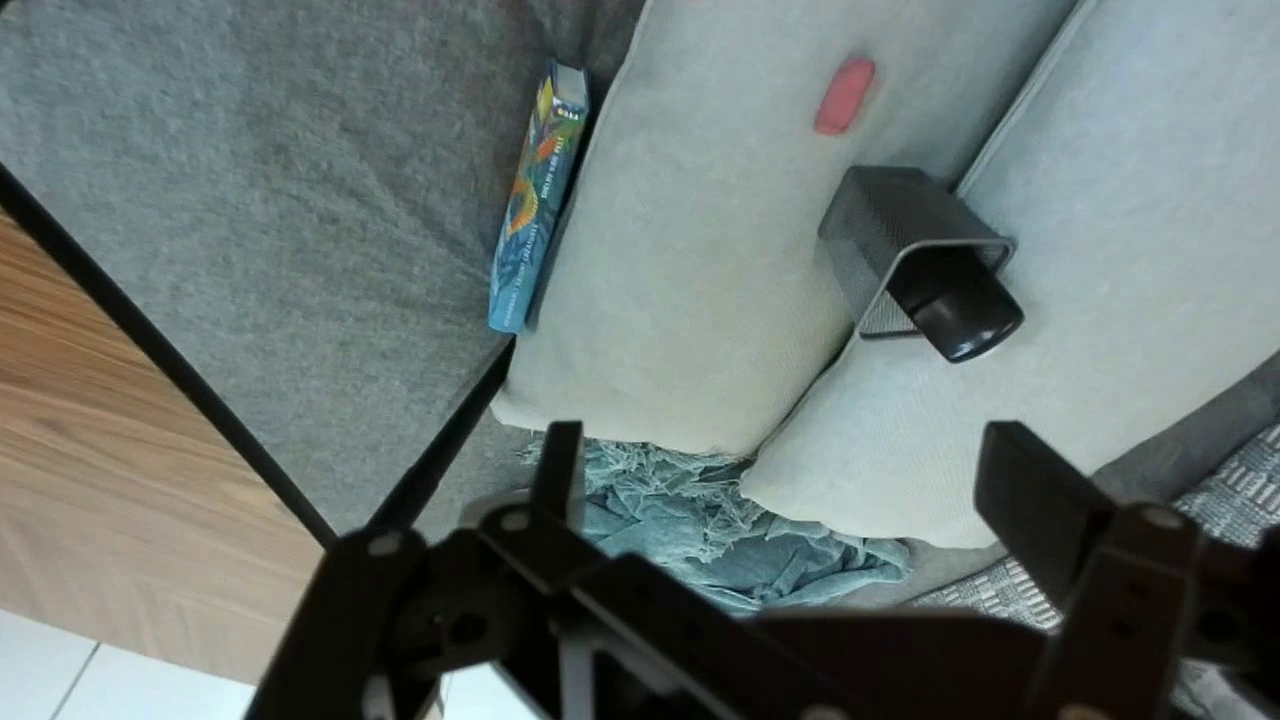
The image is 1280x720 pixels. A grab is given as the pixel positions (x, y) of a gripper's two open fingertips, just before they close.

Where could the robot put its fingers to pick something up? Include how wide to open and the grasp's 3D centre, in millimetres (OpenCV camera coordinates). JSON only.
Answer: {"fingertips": [[862, 216], [903, 280]], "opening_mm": 63, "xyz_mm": [169, -82, 520]}

